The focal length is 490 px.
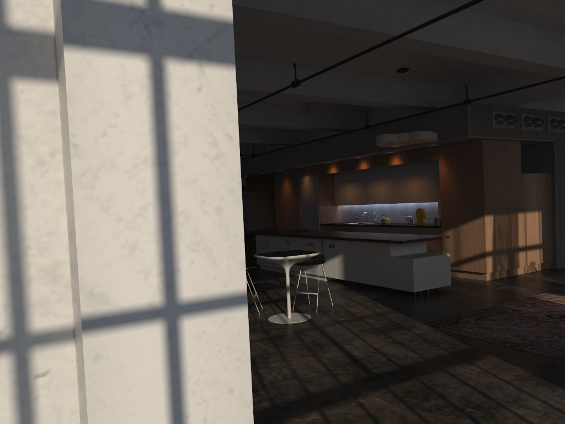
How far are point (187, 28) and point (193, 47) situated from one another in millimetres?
47

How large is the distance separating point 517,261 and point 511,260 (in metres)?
0.22

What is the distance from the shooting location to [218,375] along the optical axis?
1247 mm

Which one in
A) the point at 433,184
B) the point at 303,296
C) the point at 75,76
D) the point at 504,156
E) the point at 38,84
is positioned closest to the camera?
the point at 75,76

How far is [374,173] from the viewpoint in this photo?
1268cm

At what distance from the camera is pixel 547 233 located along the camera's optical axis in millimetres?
10358

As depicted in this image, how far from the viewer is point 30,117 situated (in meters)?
1.13

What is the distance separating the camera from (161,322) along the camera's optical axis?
117cm

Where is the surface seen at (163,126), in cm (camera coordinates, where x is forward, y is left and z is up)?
(117, 33, 23)

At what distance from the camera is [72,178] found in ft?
3.48

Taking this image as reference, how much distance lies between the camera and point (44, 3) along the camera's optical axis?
3.77 ft

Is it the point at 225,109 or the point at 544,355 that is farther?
the point at 544,355

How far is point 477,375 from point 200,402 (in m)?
3.88

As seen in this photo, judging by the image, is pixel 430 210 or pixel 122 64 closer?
pixel 122 64

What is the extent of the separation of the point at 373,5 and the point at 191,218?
4.79m

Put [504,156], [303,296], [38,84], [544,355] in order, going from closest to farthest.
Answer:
[38,84]
[544,355]
[303,296]
[504,156]

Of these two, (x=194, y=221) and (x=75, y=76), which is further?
(x=194, y=221)

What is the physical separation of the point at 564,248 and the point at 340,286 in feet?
16.6

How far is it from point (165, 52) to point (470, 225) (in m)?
9.13

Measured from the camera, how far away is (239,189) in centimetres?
127

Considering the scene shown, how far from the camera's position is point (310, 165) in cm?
1376

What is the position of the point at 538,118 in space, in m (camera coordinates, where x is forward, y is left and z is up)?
(9.85, -4.75, 2.10)

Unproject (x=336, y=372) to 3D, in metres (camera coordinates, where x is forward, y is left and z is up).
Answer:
(4.72, -0.33, -1.45)
